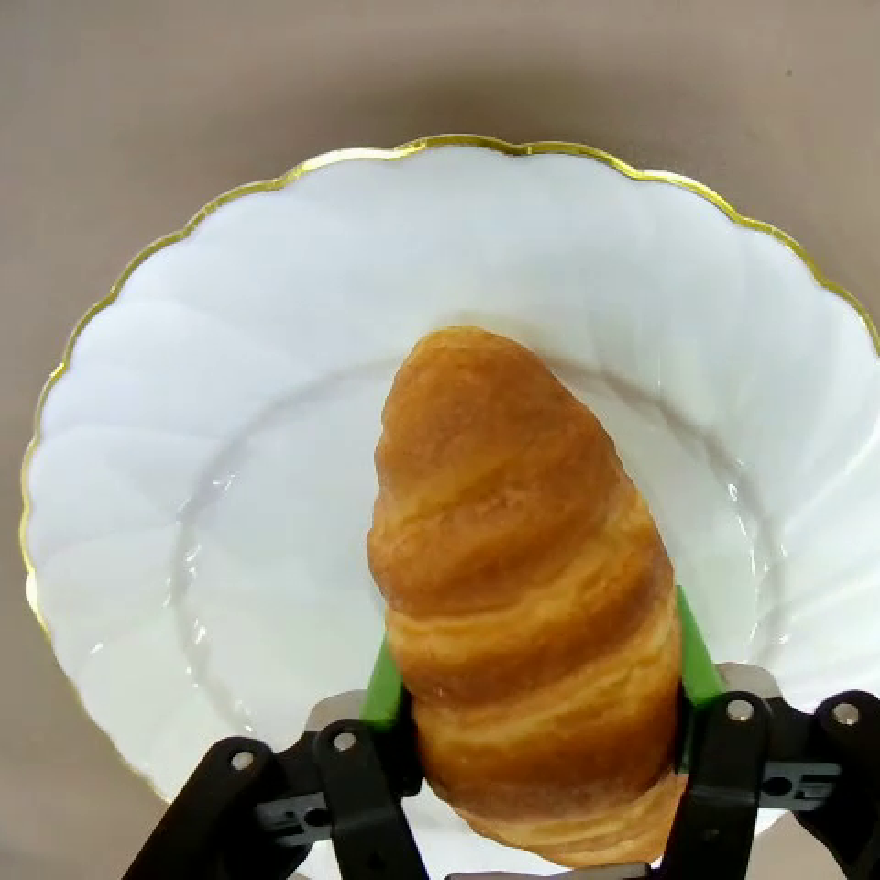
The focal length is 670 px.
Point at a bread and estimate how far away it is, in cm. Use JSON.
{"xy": [519, 589], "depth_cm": 10.6}
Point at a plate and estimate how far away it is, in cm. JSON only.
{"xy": [162, 440], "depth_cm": 12.3}
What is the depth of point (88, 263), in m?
0.117
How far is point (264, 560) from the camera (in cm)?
13.8
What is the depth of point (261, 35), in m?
0.100
